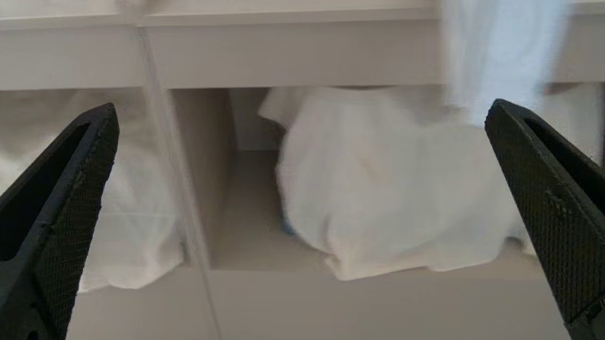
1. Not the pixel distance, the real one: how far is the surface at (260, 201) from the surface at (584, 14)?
64.1cm
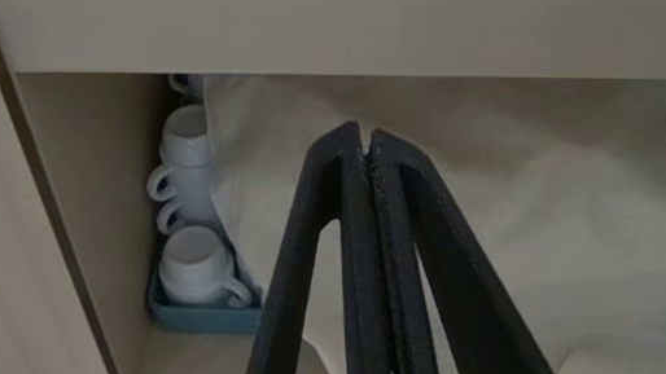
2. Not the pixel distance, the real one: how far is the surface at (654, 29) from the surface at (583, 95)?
27.5cm
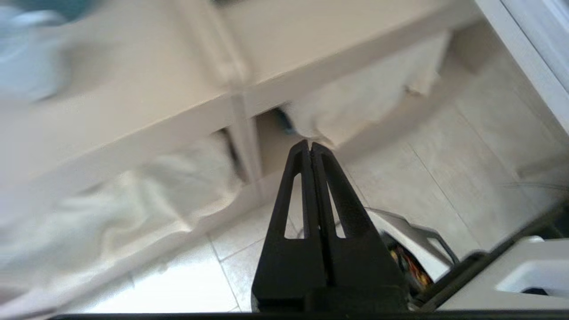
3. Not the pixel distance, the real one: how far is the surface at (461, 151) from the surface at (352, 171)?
53.9cm
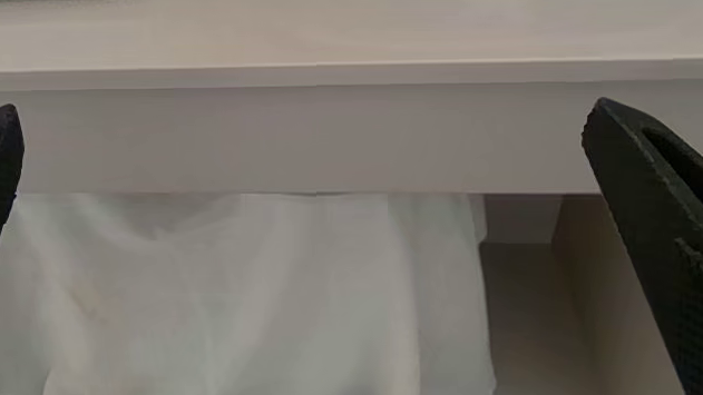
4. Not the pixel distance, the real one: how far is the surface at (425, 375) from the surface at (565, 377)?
19.1cm
